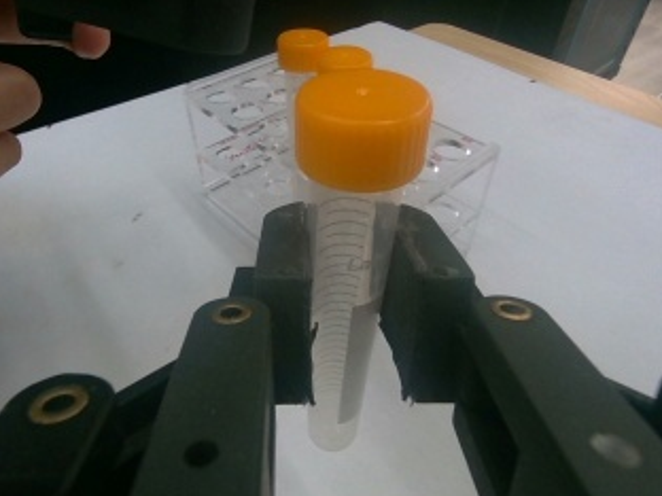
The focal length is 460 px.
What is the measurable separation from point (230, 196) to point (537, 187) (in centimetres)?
20.6

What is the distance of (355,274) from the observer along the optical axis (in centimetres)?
7.9

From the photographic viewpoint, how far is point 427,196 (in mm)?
194

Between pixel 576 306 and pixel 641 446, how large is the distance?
21.8 cm

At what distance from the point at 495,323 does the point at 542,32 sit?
1.55 metres

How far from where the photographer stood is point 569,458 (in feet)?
0.15

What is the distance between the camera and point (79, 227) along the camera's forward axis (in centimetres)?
28.0

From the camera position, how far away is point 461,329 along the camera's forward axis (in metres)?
0.08

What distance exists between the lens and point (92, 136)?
0.35 meters

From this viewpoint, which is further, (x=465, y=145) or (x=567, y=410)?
(x=465, y=145)

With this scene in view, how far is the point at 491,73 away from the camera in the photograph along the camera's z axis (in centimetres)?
43.9

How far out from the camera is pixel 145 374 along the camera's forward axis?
0.21 meters

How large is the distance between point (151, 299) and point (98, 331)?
0.098ft

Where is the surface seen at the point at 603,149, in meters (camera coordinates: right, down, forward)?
(0.202, -0.073, 0.350)

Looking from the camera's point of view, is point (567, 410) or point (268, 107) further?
point (268, 107)

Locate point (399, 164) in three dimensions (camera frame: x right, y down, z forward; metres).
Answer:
(0.010, -0.012, 0.066)

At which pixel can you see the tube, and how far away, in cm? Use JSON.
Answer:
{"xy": [344, 302], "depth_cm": 8.3}

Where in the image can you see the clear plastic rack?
[457, 170]

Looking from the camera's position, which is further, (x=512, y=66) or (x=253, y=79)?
(x=512, y=66)
